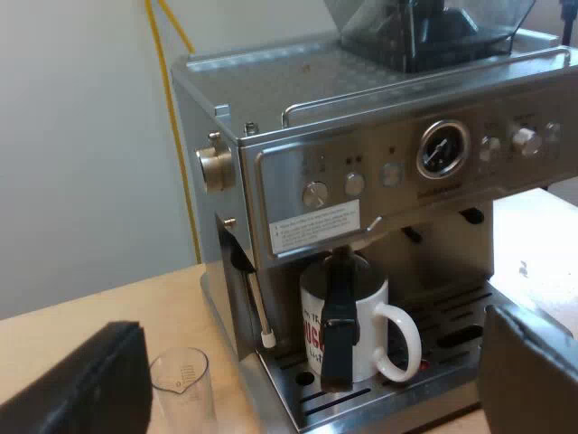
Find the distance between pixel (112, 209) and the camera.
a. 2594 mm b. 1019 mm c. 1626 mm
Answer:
b
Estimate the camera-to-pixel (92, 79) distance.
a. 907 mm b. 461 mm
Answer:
a
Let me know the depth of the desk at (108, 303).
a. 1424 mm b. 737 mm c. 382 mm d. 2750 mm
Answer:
b
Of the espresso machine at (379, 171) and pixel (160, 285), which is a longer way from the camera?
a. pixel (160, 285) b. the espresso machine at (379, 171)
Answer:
a
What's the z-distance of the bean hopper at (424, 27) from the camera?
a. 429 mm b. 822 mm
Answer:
a
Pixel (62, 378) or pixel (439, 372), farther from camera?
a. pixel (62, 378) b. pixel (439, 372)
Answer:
b
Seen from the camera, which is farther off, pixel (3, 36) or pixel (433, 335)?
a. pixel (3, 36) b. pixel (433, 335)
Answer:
a
